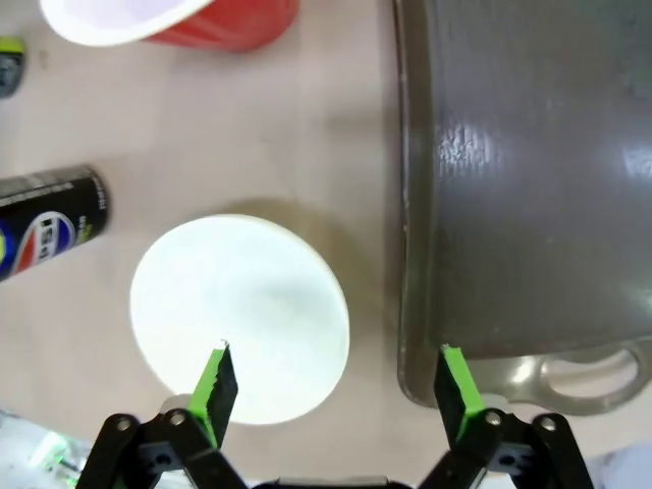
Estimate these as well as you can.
the surface at x=102, y=187/the surface at x=237, y=227 closer to camera: the surface at x=237, y=227
the surface at x=125, y=340 camera depth: 0.24 metres
the surface at x=363, y=275 camera distance: 0.21 metres
the surface at x=578, y=278 distance from viewpoint: 0.19 metres
the surface at x=379, y=218 z distance from camera: 0.20 metres
the surface at x=120, y=233 camera range: 0.21 metres
distance between the surface at x=125, y=340 and the surface at x=237, y=227: 0.16 metres
